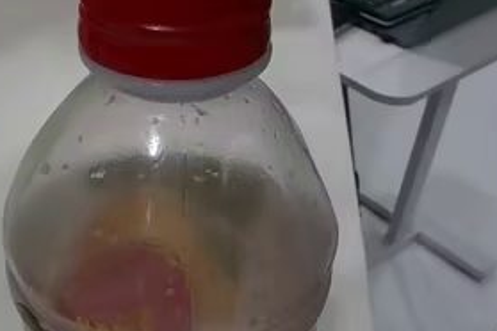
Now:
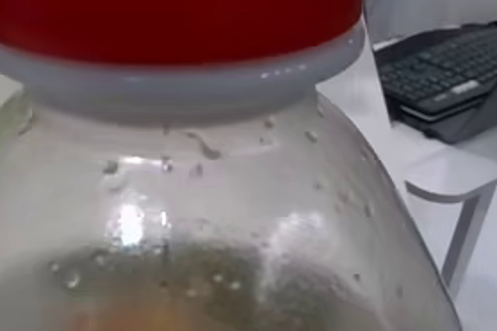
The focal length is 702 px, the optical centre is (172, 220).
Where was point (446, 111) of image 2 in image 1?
[401, 16]
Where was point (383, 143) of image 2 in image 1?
[327, 54]
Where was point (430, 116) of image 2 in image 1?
[386, 22]
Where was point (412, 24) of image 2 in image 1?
out of view
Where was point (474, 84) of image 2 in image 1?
out of view
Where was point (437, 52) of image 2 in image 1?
out of view
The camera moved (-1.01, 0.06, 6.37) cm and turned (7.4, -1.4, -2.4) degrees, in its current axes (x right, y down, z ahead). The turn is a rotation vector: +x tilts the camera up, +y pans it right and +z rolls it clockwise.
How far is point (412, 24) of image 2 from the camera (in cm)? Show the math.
Same point in image 1: out of view, so can't triangulate
Depth by eye ≈ 256.7 cm
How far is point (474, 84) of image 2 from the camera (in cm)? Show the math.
Same point in image 1: out of view, so can't triangulate
Depth by eye ≈ 97.9 cm
